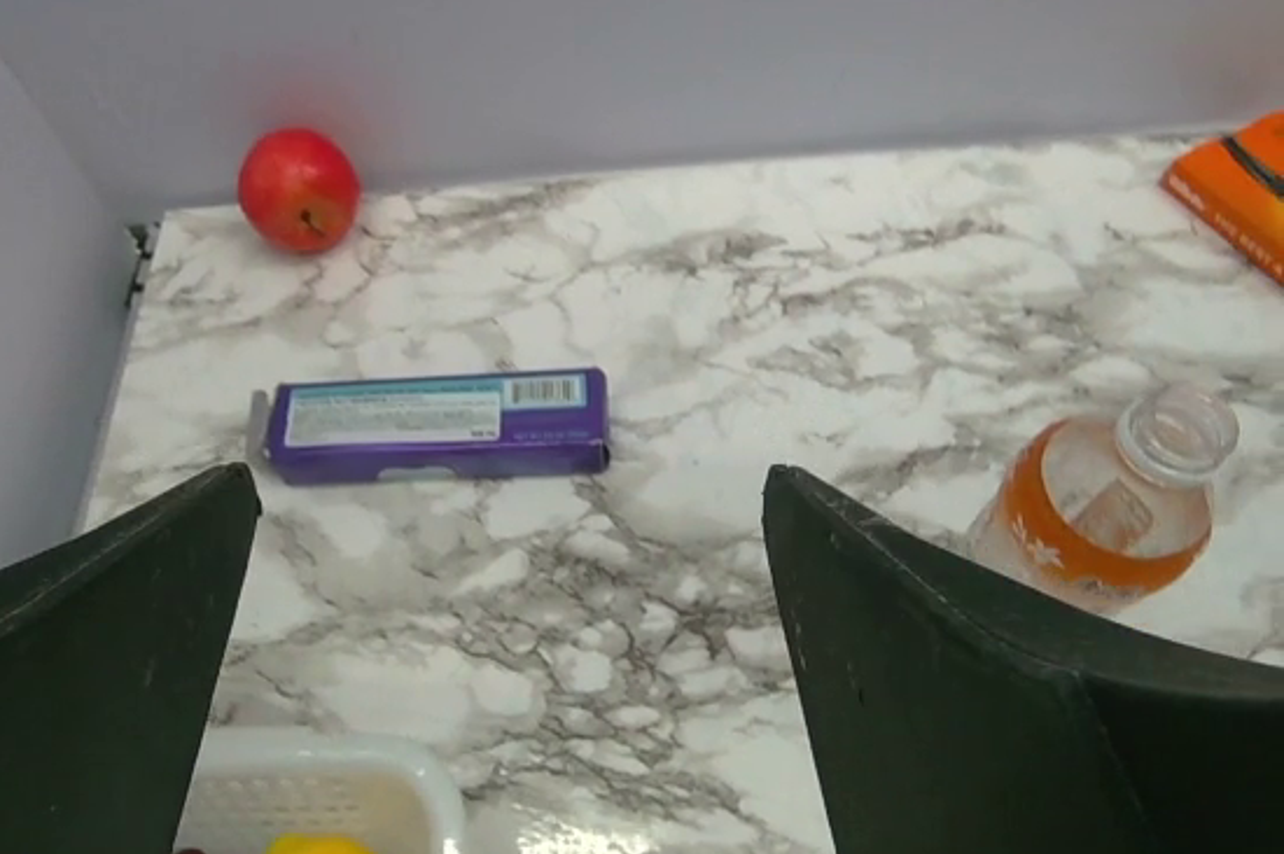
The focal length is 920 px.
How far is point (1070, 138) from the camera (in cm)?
63.1
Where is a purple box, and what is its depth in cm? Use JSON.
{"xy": [482, 425], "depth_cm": 50.3}
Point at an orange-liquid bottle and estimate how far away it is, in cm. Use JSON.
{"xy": [1100, 512], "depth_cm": 30.0}
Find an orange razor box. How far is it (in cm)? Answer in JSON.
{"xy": [1229, 180], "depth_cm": 57.4}
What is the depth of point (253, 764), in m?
0.36
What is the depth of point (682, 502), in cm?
51.1
